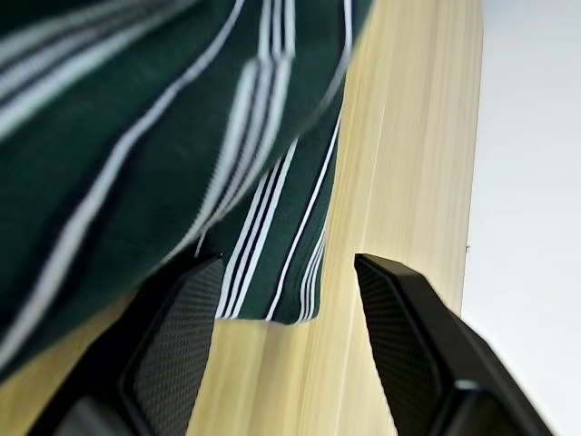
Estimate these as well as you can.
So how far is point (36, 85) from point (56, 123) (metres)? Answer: The distance is about 0.009 m.
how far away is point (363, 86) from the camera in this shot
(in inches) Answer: About 8.3 in from the camera.
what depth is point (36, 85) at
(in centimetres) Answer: Somewhere near 6.9 cm.
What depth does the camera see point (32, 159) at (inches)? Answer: About 2.8 in.
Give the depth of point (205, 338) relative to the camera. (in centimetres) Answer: 8.4 cm from the camera.
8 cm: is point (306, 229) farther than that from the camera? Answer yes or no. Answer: yes
